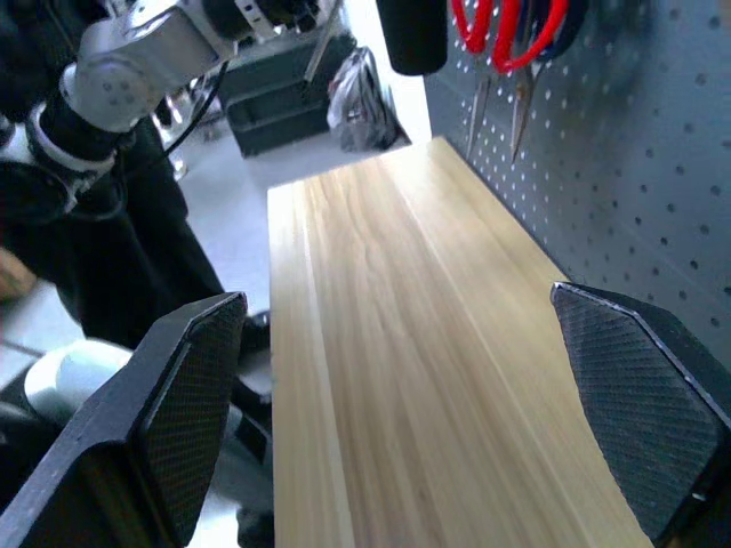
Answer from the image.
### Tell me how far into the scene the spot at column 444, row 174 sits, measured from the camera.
61.9 cm

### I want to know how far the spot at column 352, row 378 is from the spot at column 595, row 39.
30.6 cm

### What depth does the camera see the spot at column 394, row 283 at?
47.3 cm

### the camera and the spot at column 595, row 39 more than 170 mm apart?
yep

